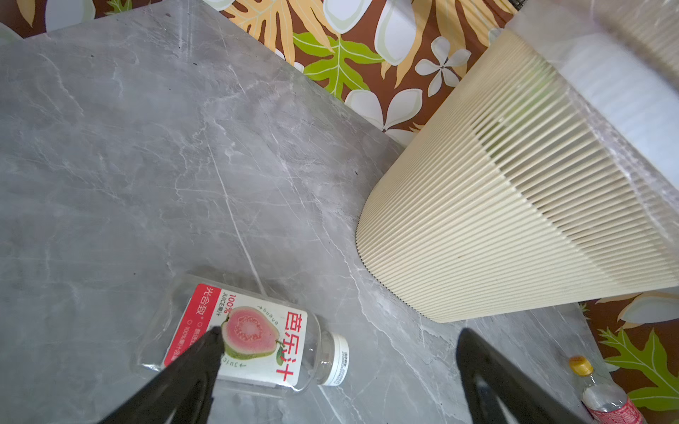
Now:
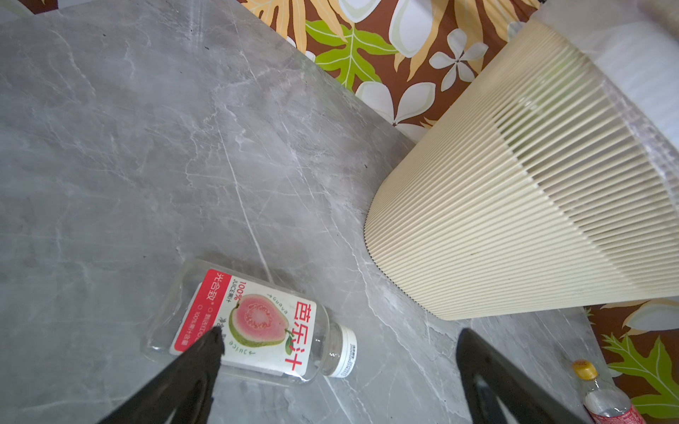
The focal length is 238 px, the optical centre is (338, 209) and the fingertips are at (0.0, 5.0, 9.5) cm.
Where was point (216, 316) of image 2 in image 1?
[206, 330]
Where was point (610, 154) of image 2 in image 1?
[580, 157]
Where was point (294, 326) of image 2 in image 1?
[285, 337]
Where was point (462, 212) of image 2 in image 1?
[448, 216]
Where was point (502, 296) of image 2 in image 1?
[493, 297]
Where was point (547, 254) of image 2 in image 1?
[530, 254]
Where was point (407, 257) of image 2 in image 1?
[399, 262]
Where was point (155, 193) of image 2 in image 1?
[144, 209]
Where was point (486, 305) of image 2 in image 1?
[479, 306]
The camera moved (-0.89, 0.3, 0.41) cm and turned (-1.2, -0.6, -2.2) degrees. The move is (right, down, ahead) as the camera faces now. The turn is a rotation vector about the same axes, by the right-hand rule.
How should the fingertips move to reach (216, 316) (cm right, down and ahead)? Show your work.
Same point in image 1: (206, 330)
Lens distortion: small
Without the rotation = (206, 330) rotated by (1.2, 0.6, 2.2) degrees = (206, 318)
Disparity in x = 206 - 216 = -10 px
Pixels from centre = 206 - 338 = -132 px
Depth = (focal length * move right - pixels from centre * move ahead) / disparity = (238 * (-0.89) - (-132) * 0.41) / (-10) = (-211.82 - (-54.12)) / (-10) = -157.7 / (-10) = 15.8 cm
Right of the camera ≈ -8.0 cm
Down from the camera ≈ 6.7 cm
Offset = (right, down, depth) - fingertips = (-8.0, 6.7, 15.8) - (0.0, 5.0, 9.5) = (-8.0, 1.7, 6.3) cm
Would closing now pinch that exact spot? no
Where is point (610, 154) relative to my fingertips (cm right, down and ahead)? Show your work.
Same point in image 1: (580, 157)
Lens distortion: small
Without the rotation = (580, 157) rotated by (1.2, 0.6, 2.2) degrees = (588, 161)
Disparity in x = 588 - 610 = -22 px
Pixels from centre = 588 - 338 = 250 px
Depth = (focal length * move right - pixels from centre * move ahead) / disparity = (238 * (-0.89) - 250 * 0.41) / (-22) = (-211.82 - 102.5) / (-22) = -314.32 / (-22) = 14.3 cm
Right of the camera ≈ 16.5 cm
Down from the camera ≈ -3.1 cm
Offset = (right, down, depth) - fingertips = (16.5, -3.1, 14.3) - (0.0, 5.0, 9.5) = (16.5, -8.1, 4.8) cm
Would closing now pinch that exact spot? no
